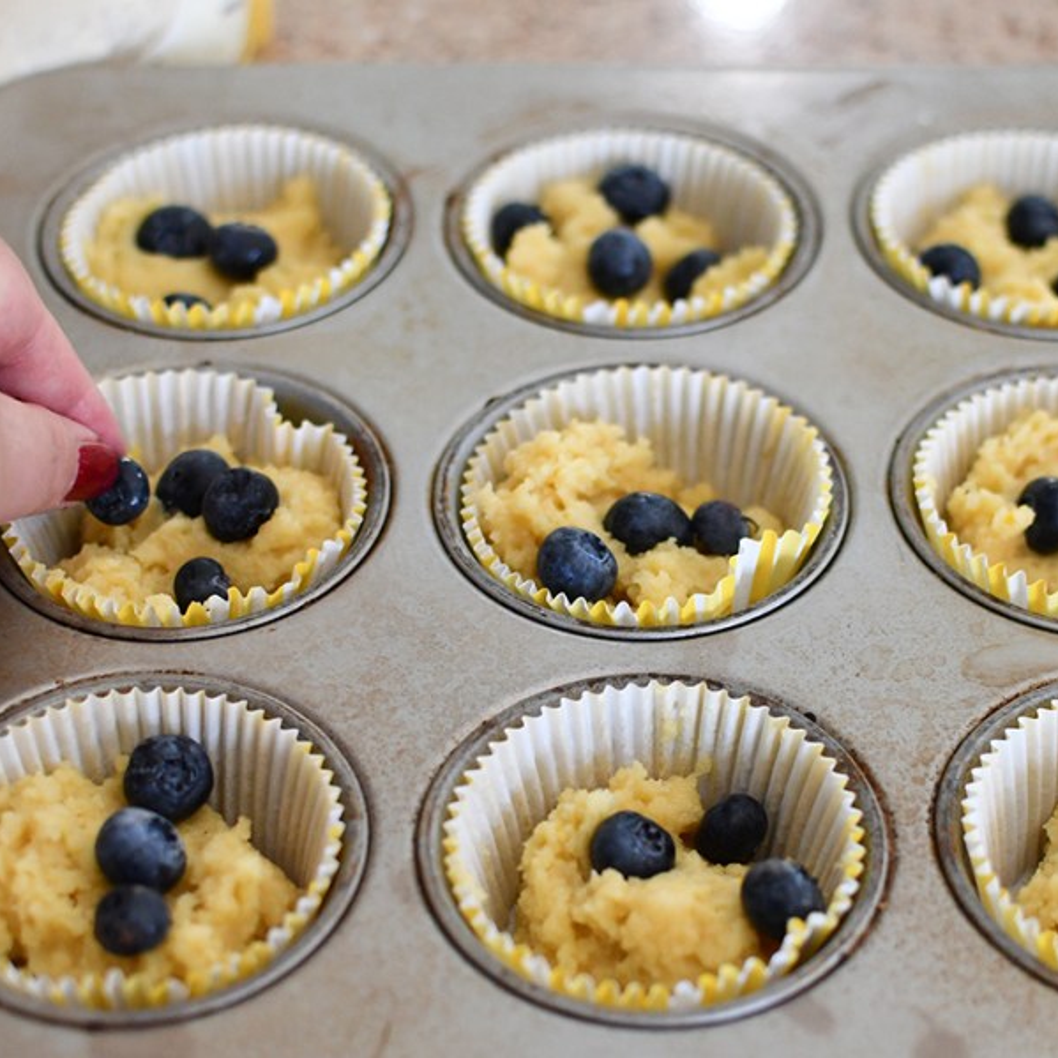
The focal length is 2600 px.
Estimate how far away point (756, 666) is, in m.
0.427
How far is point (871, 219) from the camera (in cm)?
51.5
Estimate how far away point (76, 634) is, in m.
0.428
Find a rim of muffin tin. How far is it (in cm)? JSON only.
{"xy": [673, 1016], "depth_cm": 37.9}
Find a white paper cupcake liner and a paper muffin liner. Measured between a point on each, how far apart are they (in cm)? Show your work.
White paper cupcake liner: pixel (666, 755), depth ≈ 43.0 cm
Paper muffin liner: pixel (94, 749), depth ≈ 42.2 cm
Difference across the image ≈ 9.3 cm
Depth difference = 43.0 - 42.2 = 0.8 cm
Distance = sqrt(difference across the image^2 + depth difference^2) = sqrt(9.3^2 + 0.8^2) = 9.3 cm
